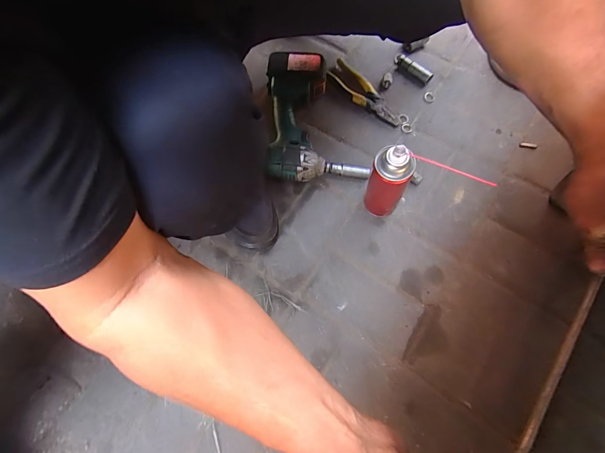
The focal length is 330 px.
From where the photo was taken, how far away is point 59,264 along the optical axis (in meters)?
0.168

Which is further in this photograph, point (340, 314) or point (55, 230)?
point (340, 314)

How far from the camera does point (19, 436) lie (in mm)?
482

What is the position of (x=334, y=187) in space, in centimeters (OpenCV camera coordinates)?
(5.8, -7.3, 60.1)

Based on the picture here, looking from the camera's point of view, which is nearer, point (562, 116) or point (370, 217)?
point (562, 116)

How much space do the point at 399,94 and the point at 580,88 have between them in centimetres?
41.7

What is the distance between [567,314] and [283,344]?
49.4cm

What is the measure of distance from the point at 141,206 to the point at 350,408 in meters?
0.223

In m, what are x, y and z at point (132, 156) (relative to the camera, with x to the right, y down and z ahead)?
(-0.096, -0.039, 0.183)

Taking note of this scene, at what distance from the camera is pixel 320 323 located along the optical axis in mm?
529

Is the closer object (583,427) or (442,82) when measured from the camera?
(583,427)

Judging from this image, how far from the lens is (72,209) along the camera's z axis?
0.157 m

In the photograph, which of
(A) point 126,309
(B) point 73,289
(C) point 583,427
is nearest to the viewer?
(B) point 73,289

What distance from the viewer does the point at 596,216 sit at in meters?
0.292

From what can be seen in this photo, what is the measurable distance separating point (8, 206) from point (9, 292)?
0.573m

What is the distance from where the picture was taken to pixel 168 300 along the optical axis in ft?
0.740

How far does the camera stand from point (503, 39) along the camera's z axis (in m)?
0.291

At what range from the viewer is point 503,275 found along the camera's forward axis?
534 millimetres

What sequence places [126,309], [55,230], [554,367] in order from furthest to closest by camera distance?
[554,367]
[126,309]
[55,230]

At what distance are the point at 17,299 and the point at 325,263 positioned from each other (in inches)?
20.80

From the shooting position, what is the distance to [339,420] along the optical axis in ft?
0.817

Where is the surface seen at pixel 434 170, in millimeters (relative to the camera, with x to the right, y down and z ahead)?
(241, -102, 592)

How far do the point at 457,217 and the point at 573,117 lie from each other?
0.992 ft
